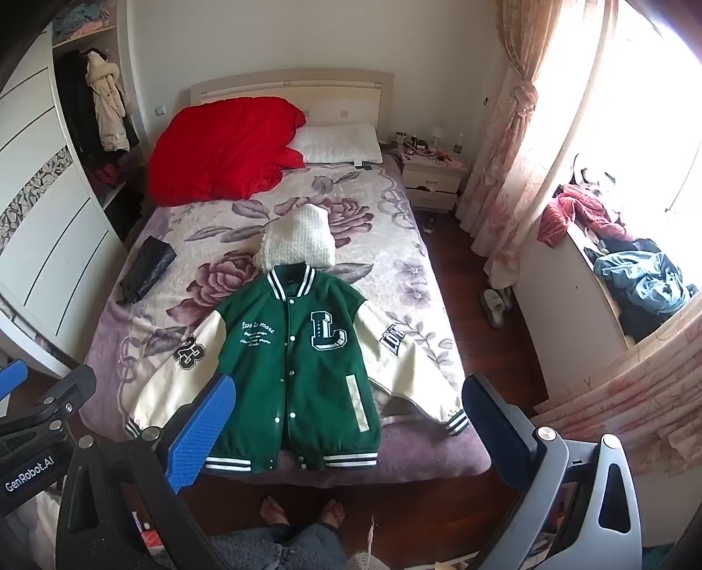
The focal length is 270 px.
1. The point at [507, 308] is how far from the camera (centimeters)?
153.0 cm.
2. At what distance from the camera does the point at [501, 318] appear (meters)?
1.484 m.
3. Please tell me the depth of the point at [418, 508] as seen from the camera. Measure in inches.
34.8 in.
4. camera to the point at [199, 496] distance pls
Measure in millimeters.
820 mm.
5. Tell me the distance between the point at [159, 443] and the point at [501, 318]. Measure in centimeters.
174.7 cm.
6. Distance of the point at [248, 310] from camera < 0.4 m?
No.
